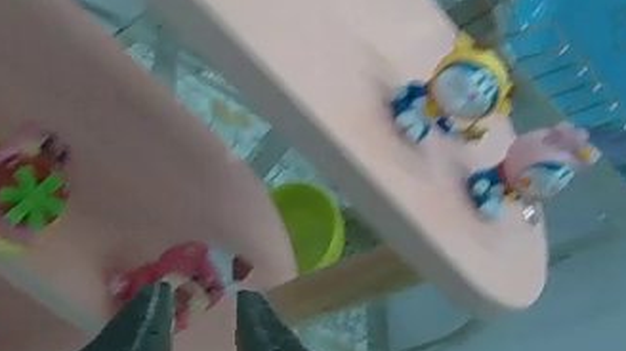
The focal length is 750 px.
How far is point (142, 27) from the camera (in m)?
0.784
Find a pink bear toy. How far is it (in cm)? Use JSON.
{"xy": [542, 159], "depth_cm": 30.7}
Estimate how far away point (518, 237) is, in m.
0.355
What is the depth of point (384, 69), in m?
0.310
